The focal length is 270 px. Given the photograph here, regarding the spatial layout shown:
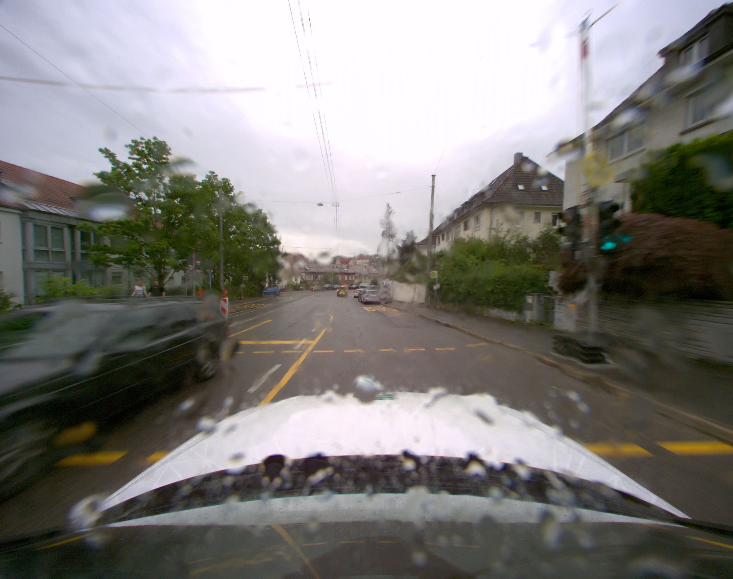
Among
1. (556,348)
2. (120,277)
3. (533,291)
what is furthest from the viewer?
(120,277)

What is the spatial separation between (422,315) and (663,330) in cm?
984

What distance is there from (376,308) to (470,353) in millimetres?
15613

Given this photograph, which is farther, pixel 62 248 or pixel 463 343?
pixel 62 248

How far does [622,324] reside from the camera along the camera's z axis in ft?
21.4

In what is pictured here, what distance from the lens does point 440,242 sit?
133ft

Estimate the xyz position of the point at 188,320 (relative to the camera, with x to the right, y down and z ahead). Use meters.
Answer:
(-2.98, 0.52, 4.47)

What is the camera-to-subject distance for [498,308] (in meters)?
12.1

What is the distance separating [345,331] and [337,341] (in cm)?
188

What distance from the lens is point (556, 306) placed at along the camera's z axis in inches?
345

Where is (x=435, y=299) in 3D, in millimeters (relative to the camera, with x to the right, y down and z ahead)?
(4661, 866, 20053)

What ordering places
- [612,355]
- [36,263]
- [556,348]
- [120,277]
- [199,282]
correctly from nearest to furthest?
1. [612,355]
2. [556,348]
3. [36,263]
4. [120,277]
5. [199,282]

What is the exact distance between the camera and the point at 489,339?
762 centimetres

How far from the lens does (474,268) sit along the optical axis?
14.5m

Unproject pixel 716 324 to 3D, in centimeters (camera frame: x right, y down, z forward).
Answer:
(609, 63, 484)

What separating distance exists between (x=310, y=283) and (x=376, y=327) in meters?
64.8

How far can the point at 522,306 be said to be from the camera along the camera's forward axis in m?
10.5

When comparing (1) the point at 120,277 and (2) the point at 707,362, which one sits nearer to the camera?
(2) the point at 707,362

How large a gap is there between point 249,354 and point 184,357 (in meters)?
2.97

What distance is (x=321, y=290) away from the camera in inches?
2713

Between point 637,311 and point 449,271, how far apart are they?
11.2 meters

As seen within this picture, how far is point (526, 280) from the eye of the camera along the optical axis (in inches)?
408

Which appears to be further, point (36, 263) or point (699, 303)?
point (36, 263)
